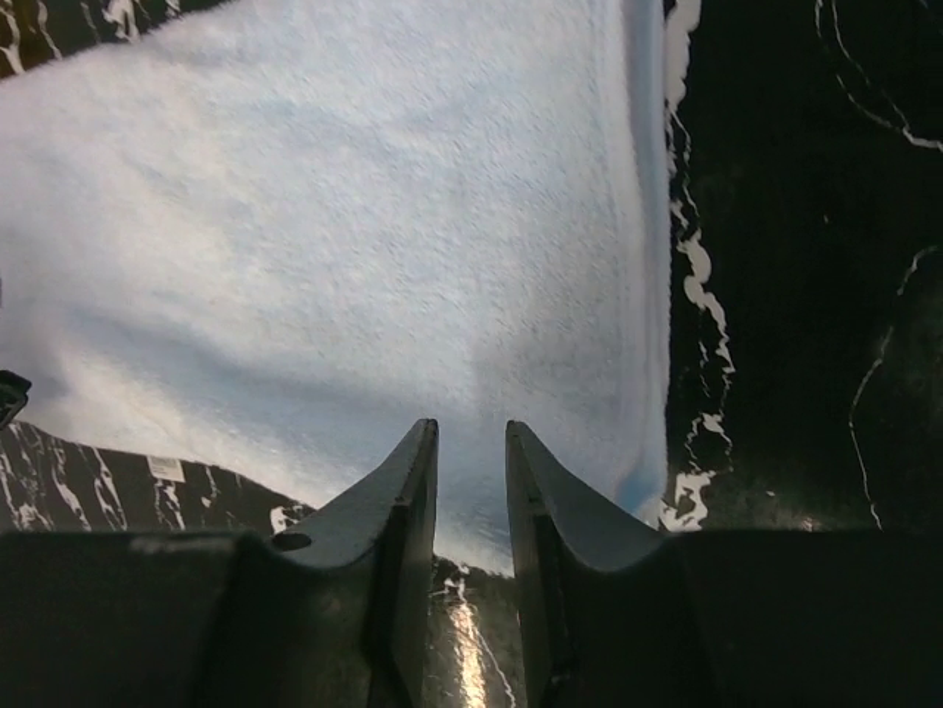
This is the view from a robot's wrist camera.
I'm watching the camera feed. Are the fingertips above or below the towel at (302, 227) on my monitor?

below

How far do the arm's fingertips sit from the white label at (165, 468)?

23.6cm

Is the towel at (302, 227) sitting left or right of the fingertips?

left

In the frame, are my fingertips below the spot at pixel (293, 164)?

yes

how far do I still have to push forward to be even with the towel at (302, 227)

8.1cm

